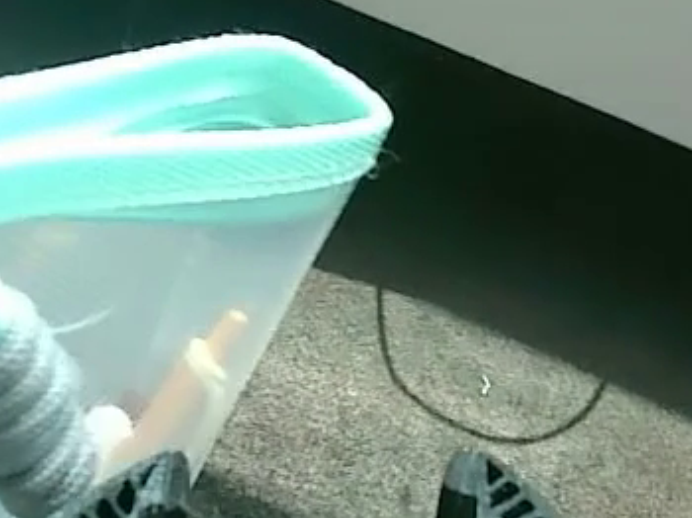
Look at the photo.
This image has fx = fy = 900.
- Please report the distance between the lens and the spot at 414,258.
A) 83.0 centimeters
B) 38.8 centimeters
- B
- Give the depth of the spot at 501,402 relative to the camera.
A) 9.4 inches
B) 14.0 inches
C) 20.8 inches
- B
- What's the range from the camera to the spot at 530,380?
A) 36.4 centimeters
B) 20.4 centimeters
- A
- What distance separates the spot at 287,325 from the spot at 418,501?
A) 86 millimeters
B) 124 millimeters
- A
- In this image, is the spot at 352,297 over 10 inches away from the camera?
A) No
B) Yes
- B
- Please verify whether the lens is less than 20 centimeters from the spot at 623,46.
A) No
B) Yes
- A
